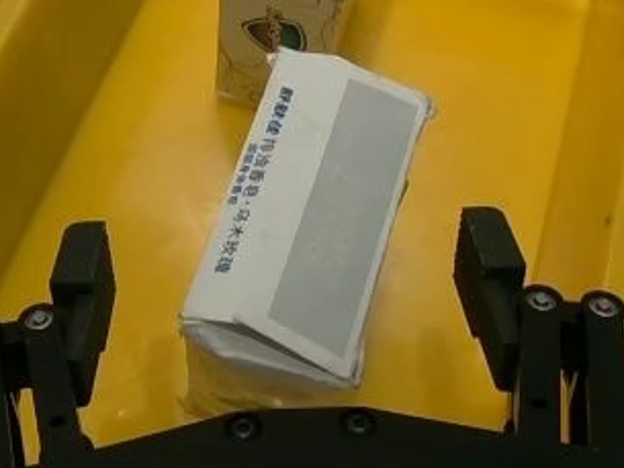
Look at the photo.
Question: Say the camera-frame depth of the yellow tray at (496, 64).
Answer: 28.7 cm.

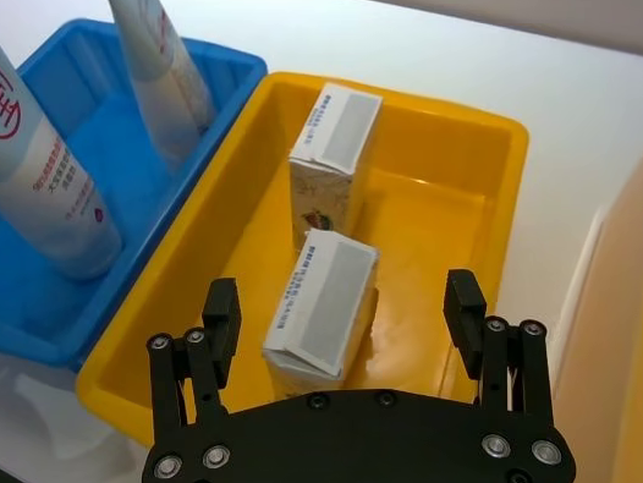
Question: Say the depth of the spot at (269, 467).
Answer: 10.5 cm.

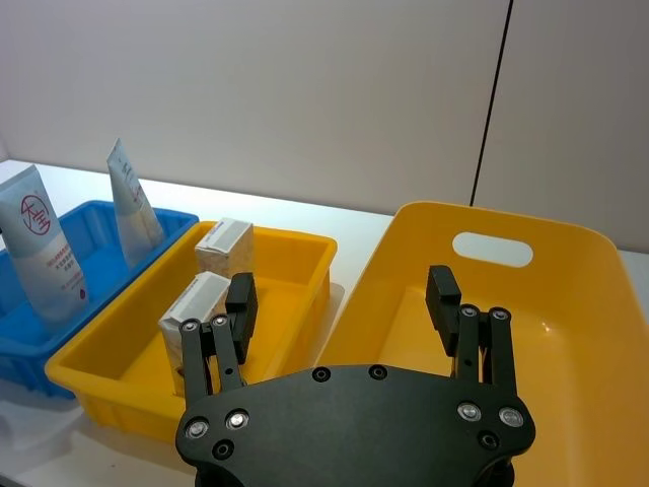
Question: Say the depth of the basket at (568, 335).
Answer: 40.5 cm.

